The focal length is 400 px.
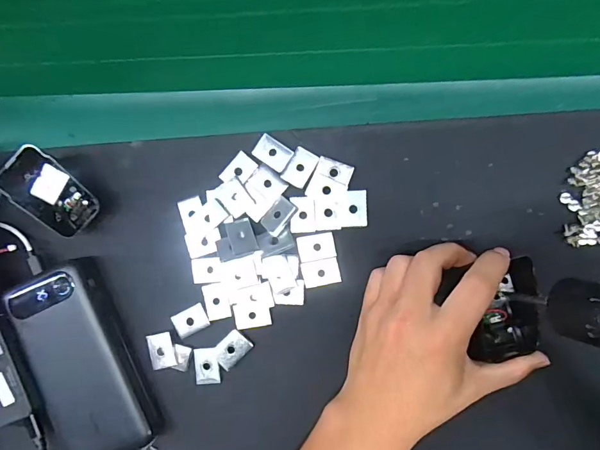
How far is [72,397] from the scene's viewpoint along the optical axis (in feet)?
1.015

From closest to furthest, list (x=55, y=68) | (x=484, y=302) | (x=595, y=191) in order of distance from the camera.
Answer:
(x=484, y=302)
(x=595, y=191)
(x=55, y=68)

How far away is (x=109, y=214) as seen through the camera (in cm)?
33.2

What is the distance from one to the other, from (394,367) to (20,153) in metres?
0.309

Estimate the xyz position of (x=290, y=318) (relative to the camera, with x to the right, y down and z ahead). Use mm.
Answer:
(-7, 72, 308)

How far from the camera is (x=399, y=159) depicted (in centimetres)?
30.4

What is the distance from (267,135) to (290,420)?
0.727ft

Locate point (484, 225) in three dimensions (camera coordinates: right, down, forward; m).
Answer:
(0.139, 0.000, 0.297)

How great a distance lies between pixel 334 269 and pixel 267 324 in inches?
2.68

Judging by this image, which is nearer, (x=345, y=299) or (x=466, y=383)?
(x=466, y=383)

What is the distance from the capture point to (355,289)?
0.301 metres

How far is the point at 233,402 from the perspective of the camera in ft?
1.034

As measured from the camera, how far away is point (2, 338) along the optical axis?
30.8 centimetres

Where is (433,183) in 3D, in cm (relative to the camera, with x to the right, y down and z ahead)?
(10.1, -3.2, 30.3)

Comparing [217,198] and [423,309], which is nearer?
[423,309]

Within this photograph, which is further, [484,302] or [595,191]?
[595,191]

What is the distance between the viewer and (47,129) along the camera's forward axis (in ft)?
1.123

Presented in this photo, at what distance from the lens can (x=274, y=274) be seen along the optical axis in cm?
30.9

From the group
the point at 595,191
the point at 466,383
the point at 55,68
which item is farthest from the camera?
the point at 55,68

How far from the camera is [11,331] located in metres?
0.311

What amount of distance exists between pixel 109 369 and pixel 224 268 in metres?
0.117

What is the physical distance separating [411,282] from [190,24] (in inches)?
11.63

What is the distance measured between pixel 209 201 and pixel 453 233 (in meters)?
0.190
